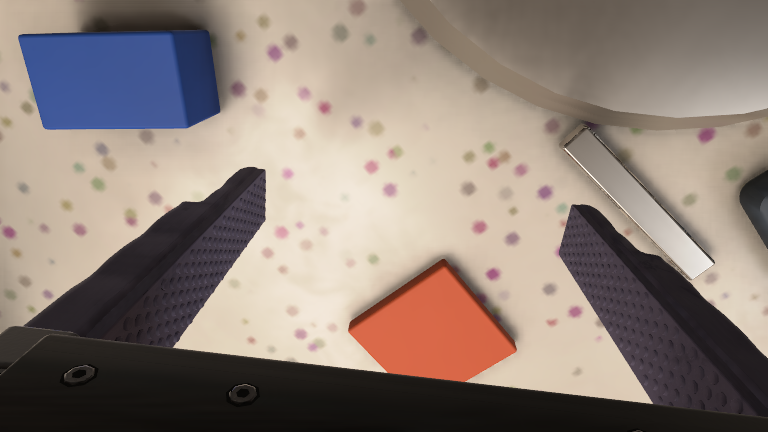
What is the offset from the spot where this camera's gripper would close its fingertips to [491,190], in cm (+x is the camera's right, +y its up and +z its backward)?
(5.1, 1.3, -7.9)

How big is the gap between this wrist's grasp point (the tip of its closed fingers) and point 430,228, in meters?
0.092

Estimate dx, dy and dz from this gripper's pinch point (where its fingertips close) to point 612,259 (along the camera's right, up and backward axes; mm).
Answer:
(63, -16, 48)

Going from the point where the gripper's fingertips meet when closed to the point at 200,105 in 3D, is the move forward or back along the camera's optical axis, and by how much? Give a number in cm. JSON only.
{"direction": "forward", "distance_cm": 4.2}

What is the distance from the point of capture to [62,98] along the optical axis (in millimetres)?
234

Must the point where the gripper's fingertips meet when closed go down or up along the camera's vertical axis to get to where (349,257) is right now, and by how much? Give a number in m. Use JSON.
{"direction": "down", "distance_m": 0.028}

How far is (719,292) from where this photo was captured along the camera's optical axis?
11.96 inches

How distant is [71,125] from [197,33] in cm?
7.7

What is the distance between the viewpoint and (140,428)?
0.063 metres

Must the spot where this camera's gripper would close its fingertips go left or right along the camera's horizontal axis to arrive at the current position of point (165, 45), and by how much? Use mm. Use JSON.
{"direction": "left", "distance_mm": 114}

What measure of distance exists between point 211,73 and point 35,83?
8.1 cm

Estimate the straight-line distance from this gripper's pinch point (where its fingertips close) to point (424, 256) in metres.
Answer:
0.102

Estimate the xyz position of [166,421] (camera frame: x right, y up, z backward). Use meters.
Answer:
(-0.029, -0.027, -0.064)

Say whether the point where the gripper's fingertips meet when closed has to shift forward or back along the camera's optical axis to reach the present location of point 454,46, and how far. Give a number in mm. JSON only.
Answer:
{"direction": "forward", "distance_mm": 37}

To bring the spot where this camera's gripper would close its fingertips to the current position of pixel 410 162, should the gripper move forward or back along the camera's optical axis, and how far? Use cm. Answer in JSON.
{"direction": "forward", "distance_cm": 7.5}

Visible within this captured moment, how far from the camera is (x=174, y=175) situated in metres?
0.294

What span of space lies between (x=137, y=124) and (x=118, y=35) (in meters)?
0.041

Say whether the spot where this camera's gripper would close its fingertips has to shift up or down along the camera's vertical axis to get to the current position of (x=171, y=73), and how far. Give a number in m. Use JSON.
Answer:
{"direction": "up", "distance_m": 0.065}

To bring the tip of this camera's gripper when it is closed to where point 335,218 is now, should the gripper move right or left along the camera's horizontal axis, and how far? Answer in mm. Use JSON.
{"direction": "left", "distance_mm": 43}

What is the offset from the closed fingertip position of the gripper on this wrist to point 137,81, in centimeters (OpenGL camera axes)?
(-13.0, 6.2, -2.2)
